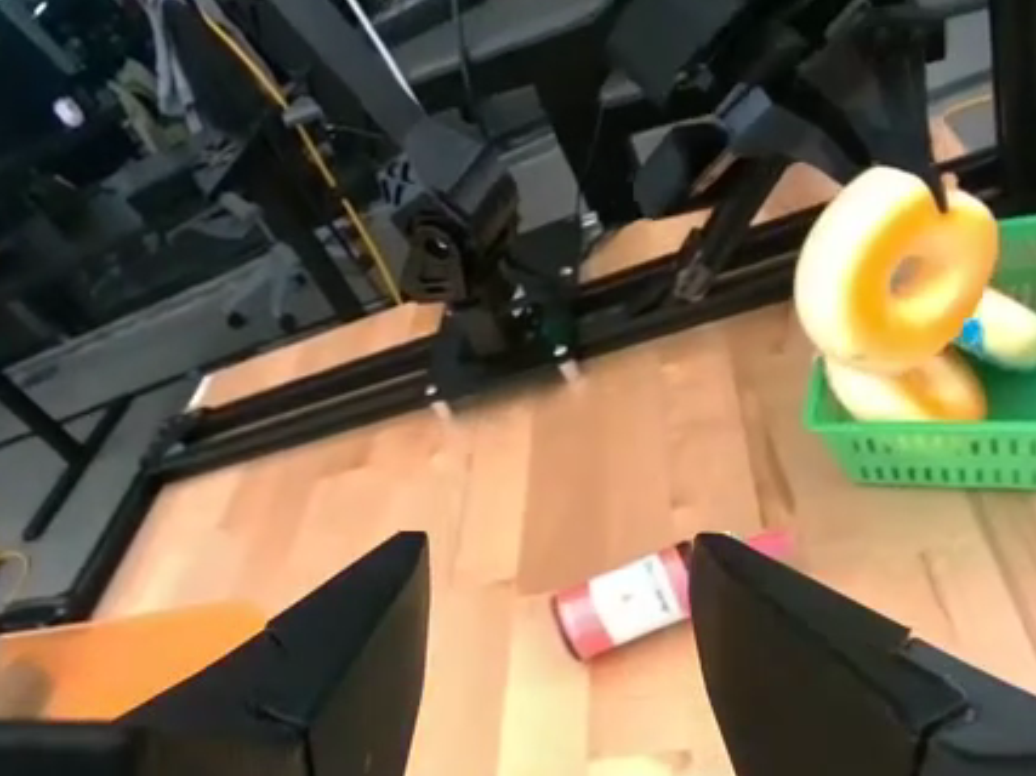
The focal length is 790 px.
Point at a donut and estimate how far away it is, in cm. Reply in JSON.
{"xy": [896, 265], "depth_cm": 29.4}
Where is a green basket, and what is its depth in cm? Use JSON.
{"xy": [1008, 449], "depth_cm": 34.7}
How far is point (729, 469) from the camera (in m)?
0.46
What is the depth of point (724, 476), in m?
0.45
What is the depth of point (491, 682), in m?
0.42
